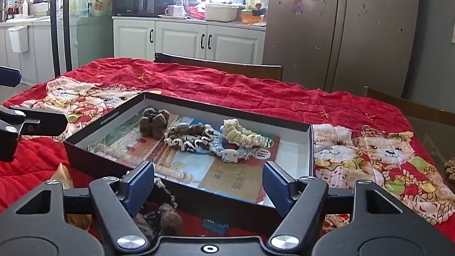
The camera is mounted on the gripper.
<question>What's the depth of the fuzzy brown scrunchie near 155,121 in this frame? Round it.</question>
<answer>40 centimetres</answer>
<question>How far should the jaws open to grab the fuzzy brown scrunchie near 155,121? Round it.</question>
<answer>5 centimetres</answer>
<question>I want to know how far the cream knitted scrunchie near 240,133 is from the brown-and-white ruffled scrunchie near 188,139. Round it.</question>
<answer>9 centimetres</answer>
